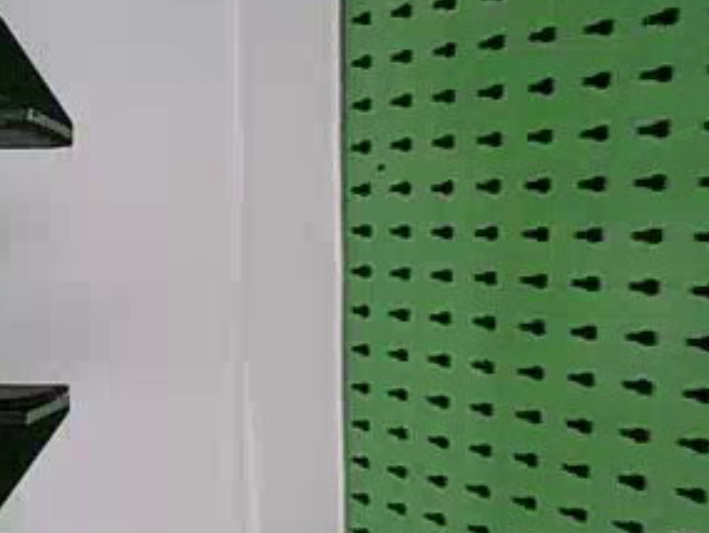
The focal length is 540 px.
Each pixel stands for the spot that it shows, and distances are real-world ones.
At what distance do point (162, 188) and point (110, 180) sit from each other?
0.05 metres

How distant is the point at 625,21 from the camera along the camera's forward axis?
0.53 m

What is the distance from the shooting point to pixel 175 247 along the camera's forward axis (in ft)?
1.34

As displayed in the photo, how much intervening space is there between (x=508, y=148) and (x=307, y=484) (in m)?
0.44

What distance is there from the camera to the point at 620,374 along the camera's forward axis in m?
0.56

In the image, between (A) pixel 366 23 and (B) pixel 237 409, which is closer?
(B) pixel 237 409

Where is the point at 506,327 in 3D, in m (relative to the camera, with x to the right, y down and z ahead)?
(0.163, 0.066, 0.603)

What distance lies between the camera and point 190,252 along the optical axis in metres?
0.42

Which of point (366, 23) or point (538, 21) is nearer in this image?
point (538, 21)

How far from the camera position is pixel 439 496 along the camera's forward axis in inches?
25.81

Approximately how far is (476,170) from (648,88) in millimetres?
171

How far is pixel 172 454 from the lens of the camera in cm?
41.9

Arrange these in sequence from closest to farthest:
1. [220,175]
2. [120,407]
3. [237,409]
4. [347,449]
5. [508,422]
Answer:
[120,407] < [220,175] < [237,409] < [508,422] < [347,449]

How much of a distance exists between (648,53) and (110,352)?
21.15 inches

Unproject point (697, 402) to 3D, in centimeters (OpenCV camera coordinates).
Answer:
(32.2, 12.8, 53.8)

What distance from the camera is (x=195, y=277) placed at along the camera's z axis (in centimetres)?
42.9

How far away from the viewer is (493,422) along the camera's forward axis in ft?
2.03

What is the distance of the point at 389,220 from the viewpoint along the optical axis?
0.65 metres

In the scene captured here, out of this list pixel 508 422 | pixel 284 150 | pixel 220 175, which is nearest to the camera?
pixel 220 175

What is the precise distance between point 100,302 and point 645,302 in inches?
19.43

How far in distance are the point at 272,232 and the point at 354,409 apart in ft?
0.93

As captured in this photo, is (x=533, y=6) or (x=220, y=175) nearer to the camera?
(x=220, y=175)

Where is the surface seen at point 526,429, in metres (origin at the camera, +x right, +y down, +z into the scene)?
(0.185, 0.178, 0.606)
